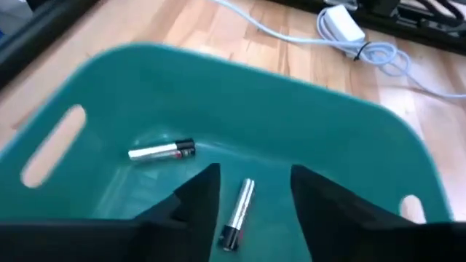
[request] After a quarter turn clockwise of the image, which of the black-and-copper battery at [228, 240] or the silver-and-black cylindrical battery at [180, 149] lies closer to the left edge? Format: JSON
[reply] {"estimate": "the black-and-copper battery"}
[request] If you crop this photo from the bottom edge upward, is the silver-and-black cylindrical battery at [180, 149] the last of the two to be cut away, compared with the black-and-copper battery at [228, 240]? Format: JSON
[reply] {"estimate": "yes"}
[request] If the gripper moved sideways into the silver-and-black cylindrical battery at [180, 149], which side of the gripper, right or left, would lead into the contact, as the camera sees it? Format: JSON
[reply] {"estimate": "left"}
